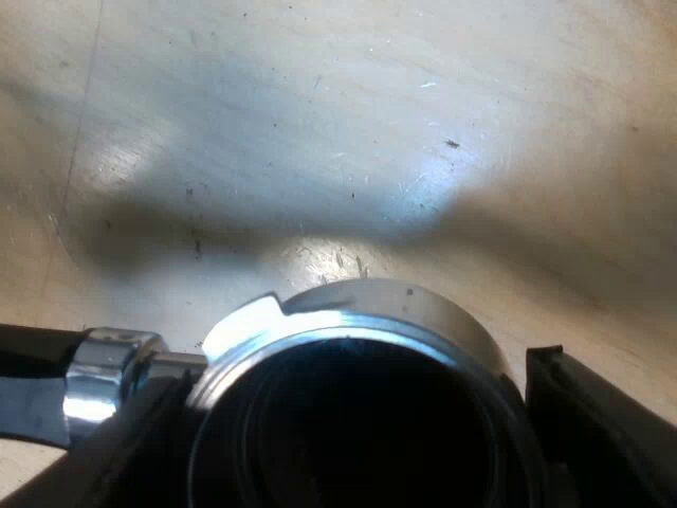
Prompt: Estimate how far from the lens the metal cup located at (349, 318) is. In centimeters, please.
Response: 10 centimeters.

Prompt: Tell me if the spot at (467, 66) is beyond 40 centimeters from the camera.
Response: Nope.

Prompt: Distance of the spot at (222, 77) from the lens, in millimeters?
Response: 242 millimeters.

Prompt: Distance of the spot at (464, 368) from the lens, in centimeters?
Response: 10 centimeters.

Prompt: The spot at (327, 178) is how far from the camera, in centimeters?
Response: 24 centimeters.

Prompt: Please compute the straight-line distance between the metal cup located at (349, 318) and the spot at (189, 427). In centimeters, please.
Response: 3 centimeters.

